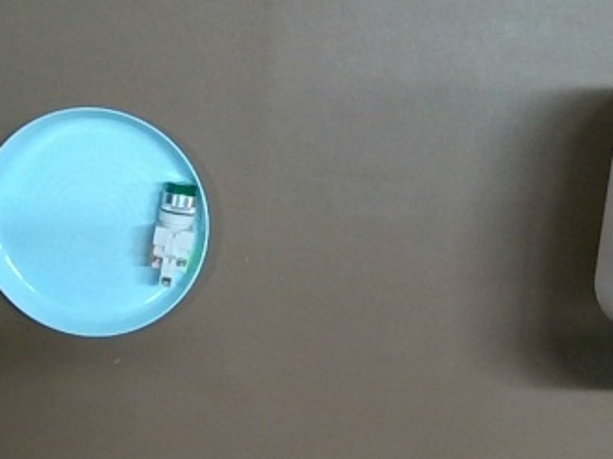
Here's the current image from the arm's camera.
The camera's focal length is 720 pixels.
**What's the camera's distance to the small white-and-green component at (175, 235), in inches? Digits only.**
21.5

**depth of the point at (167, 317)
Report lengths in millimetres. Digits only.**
594

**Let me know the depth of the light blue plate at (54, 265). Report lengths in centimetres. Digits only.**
57.2

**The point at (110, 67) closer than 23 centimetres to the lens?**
nope

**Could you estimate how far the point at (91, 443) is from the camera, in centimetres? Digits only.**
60.6

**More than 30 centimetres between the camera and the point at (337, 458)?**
yep

